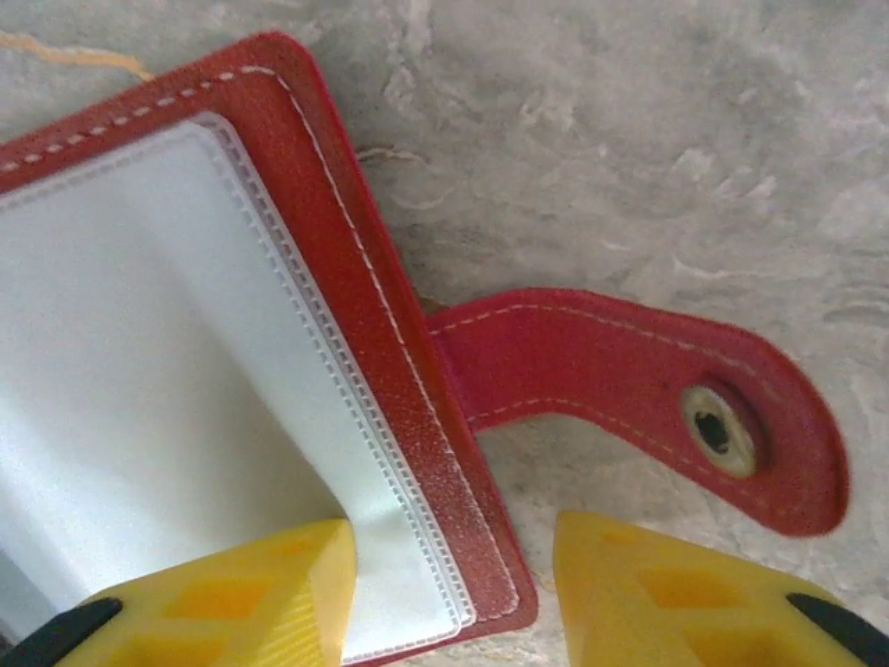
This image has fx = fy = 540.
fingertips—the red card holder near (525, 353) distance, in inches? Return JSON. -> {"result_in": 1.4}
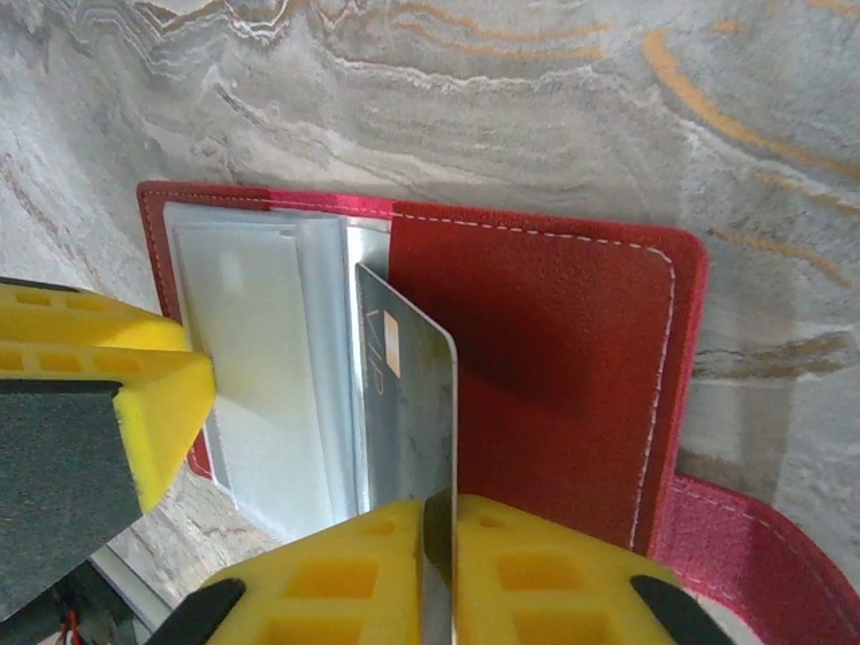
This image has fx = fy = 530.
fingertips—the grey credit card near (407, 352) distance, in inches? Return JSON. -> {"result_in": 1.2}
